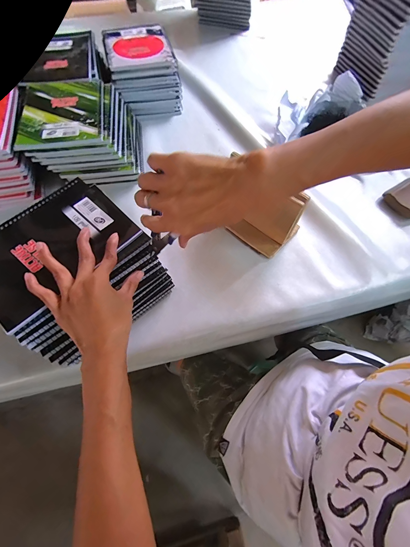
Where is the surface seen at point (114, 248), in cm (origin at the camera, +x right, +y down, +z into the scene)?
(-11.9, -3.3, 31.5)

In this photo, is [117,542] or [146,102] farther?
[146,102]

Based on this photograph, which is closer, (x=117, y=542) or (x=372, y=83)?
(x=117, y=542)

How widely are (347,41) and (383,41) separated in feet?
0.456

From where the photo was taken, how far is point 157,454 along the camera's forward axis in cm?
104.6

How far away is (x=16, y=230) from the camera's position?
33.0 cm

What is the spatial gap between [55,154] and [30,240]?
0.221 metres

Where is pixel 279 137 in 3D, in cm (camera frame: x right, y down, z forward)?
(17.6, -32.1, 56.5)

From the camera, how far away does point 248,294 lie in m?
0.415

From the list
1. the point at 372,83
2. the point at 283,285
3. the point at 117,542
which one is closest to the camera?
the point at 117,542

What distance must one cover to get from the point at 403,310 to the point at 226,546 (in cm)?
110.7

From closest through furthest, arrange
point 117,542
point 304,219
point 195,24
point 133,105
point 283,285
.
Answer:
point 117,542 → point 283,285 → point 304,219 → point 133,105 → point 195,24

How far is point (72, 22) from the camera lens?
109.5 centimetres

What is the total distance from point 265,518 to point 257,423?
0.113 metres

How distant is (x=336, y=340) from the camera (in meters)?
0.545

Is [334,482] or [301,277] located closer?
[334,482]

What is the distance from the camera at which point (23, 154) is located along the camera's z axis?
1.444 ft

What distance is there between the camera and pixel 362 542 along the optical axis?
0.527 feet

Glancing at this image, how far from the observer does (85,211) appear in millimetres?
352

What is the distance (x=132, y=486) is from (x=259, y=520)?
0.261 m

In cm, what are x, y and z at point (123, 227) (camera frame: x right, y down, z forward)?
(-11.8, -6.6, 34.5)

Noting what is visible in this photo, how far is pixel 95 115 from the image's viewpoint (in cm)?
46.4

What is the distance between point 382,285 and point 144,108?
26.65 inches
